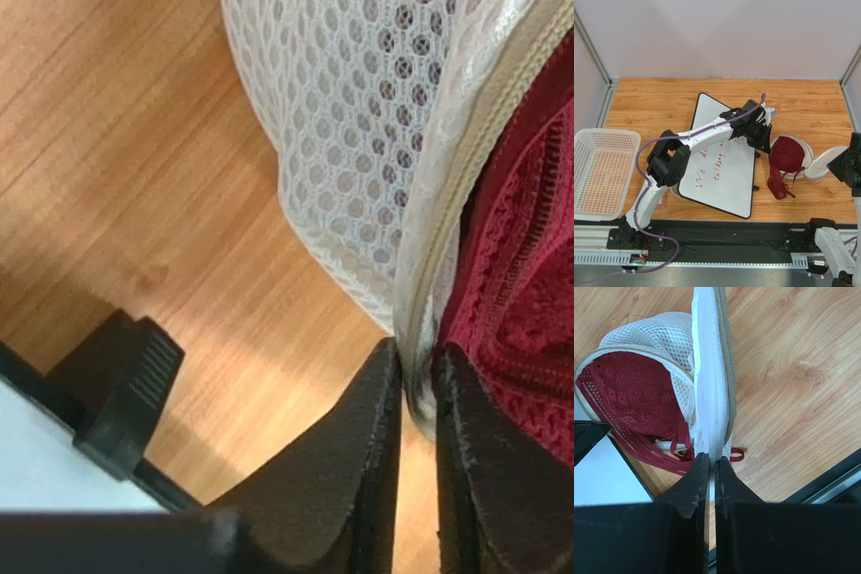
the surface at (220, 38) vs the surface at (554, 499) nearer camera = The surface at (554, 499)
depth reading for the surface at (53, 14) = 177 mm
the surface at (570, 362) distance from viewpoint = 178 mm
